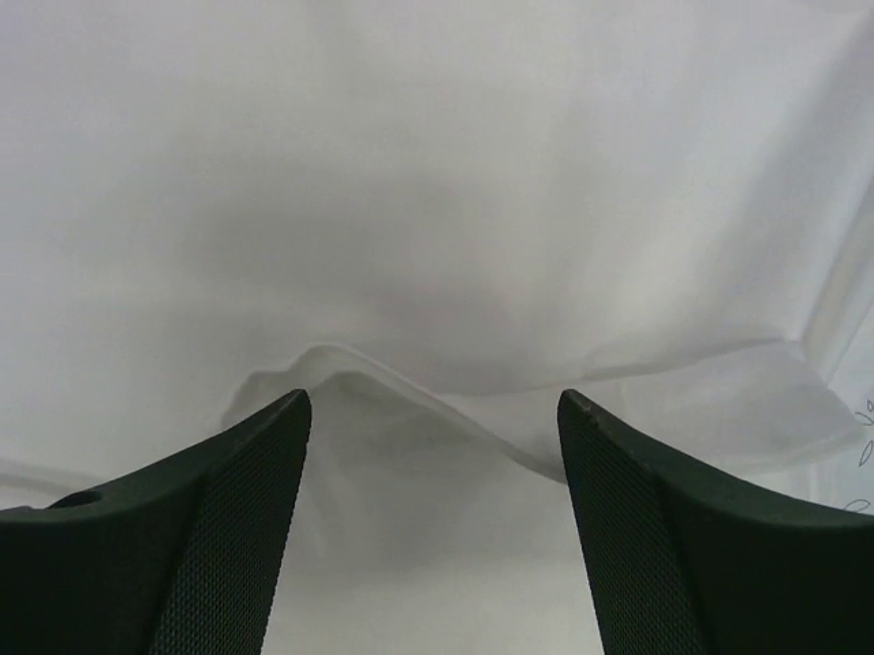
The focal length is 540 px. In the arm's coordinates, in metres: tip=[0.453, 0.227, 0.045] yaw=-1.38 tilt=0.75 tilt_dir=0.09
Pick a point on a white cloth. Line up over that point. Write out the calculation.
White cloth: pixel (516, 201)
Going straight down, the gripper lands at: (426, 380)
Error right in the picture ≈ 0.029 m
Error up in the picture ≈ 0.057 m
Picture right, in the arm's axes = (cos(yaw), sin(yaw)) = (cos(-1.38), sin(-1.38)) = (0.190, -0.982)
Picture up, in the arm's axes = (-sin(yaw), cos(yaw)) = (0.982, 0.190)
Move = error right * picture right + error up * picture up = 0.029 * (0.190, -0.982) + 0.057 * (0.982, 0.190) = (0.061, -0.018) m
Goal = tip + move = (0.453, 0.227) + (0.061, -0.018) = (0.514, 0.209) m
Length of the move = sqrt(0.061^2 + (-0.018)^2) = 0.064 m
Lined up before the move (within 0.02 m)? 0.064 >= 0.02, so no
